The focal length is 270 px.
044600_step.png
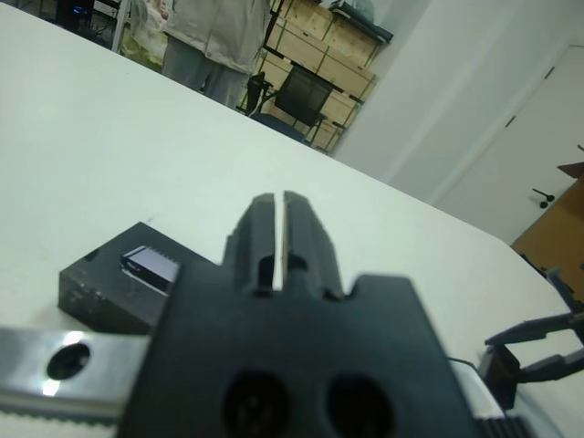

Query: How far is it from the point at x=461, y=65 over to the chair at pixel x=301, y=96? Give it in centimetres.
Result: 109.0 centimetres
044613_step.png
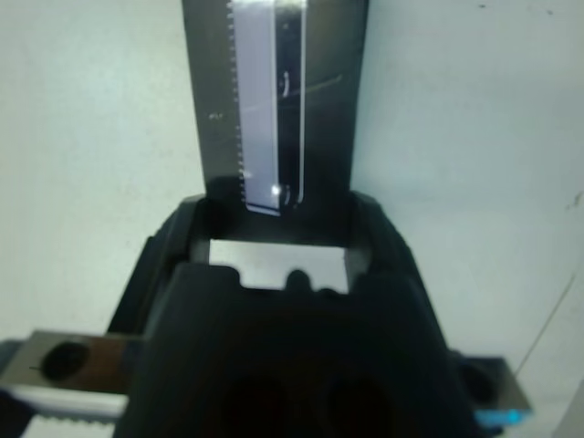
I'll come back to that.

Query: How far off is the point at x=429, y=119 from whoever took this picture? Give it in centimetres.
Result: 13.6 centimetres
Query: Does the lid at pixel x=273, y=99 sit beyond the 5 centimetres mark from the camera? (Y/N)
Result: Y
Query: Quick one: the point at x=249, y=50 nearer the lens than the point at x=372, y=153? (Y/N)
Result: Y
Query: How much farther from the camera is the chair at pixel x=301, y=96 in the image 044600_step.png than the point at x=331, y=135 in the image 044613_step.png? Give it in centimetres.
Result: 172.7 centimetres
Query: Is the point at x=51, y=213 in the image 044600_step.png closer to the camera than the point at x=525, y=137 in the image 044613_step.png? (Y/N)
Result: N
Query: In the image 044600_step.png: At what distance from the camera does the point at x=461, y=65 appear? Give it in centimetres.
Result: 179.1 centimetres
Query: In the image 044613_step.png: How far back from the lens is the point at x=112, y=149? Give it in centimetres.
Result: 14.8 centimetres
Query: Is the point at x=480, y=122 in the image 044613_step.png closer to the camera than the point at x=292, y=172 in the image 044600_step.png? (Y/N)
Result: Y
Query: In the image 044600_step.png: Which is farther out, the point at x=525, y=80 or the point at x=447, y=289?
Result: the point at x=525, y=80
